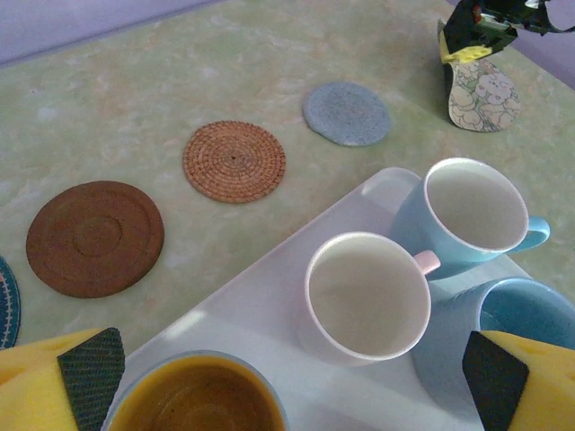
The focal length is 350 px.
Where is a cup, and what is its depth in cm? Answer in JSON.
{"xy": [193, 400], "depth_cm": 25.6}
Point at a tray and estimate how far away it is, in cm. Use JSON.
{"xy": [260, 305], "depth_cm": 30.4}
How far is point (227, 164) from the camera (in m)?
0.369
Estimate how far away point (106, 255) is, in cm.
29.9
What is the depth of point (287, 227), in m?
0.349
